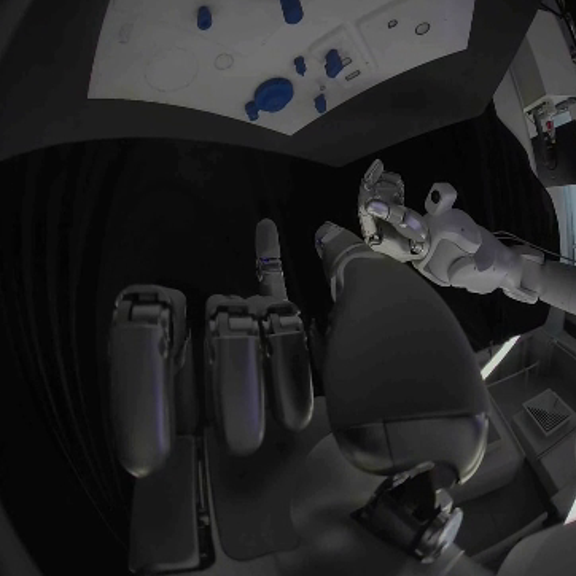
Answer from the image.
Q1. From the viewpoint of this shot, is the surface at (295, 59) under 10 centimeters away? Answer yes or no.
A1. no

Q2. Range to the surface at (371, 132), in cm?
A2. 51.5 centimeters

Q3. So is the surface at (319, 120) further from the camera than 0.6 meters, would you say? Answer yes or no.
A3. no

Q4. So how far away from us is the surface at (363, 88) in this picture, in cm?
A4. 30.2 centimeters

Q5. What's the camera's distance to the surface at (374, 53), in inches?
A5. 8.3 inches

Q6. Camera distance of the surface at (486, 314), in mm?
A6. 930 millimeters

